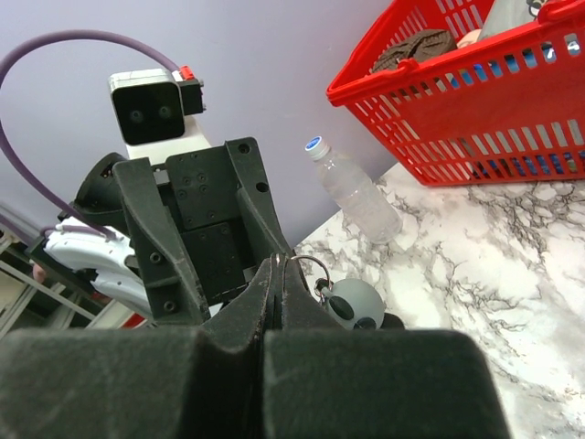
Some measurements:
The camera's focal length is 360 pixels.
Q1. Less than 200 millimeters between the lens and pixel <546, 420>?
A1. nope

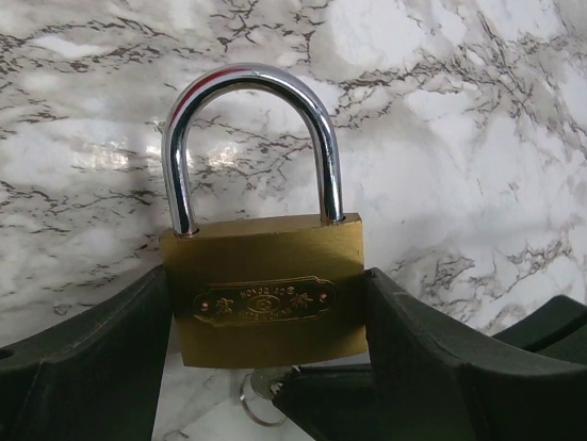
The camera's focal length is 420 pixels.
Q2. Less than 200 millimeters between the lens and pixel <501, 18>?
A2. nope

